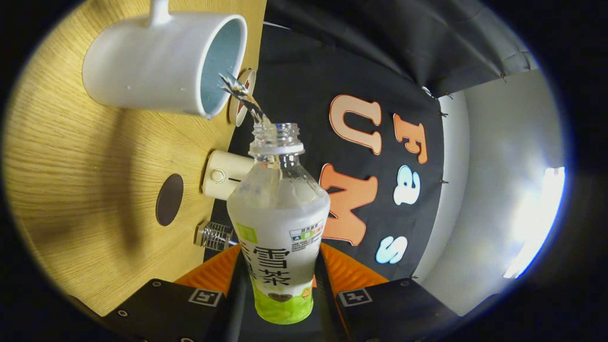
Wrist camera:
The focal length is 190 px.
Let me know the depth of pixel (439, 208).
1.171 m
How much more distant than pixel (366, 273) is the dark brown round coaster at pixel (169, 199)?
0.148 m
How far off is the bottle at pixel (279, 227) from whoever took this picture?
0.086 m
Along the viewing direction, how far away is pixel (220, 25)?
0.056 m
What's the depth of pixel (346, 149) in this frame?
0.798 m
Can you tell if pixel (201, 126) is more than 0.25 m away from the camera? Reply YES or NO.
YES
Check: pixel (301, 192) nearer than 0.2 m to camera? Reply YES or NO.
YES
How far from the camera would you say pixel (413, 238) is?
0.962 m
